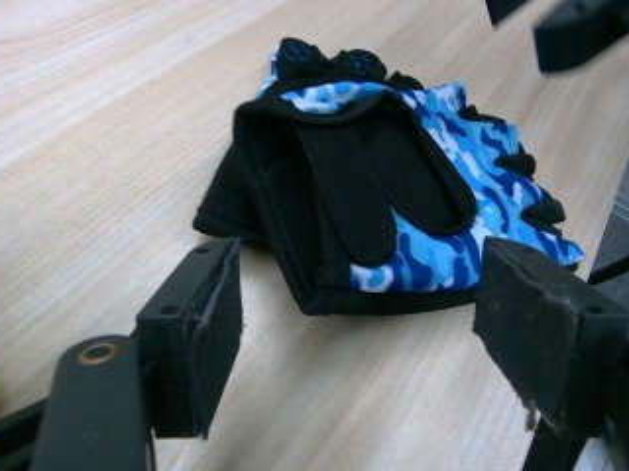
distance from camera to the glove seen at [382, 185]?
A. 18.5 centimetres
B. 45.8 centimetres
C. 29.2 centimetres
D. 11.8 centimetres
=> D. 11.8 centimetres
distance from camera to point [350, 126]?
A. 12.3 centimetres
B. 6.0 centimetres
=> A. 12.3 centimetres
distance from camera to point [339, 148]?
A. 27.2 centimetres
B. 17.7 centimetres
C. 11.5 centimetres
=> C. 11.5 centimetres
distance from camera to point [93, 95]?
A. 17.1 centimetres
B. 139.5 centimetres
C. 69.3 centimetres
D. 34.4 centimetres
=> A. 17.1 centimetres
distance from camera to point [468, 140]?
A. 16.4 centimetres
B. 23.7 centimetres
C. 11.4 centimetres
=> A. 16.4 centimetres
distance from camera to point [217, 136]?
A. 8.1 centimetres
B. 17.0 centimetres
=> B. 17.0 centimetres
